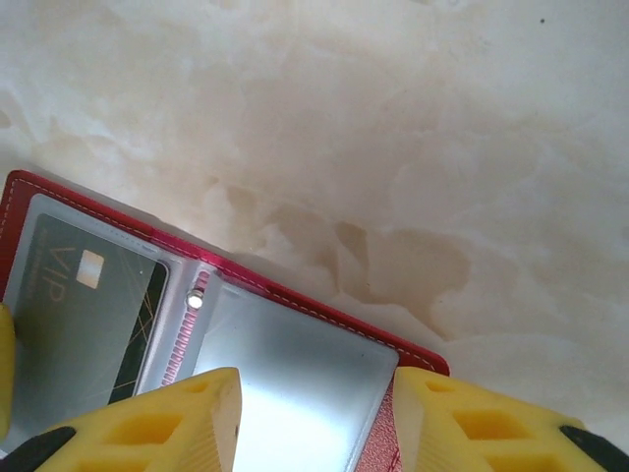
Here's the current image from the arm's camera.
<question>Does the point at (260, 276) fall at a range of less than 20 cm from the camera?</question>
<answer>Yes.</answer>
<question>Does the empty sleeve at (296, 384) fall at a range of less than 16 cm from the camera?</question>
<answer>Yes.</answer>
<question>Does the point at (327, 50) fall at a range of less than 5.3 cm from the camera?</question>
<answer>No.</answer>
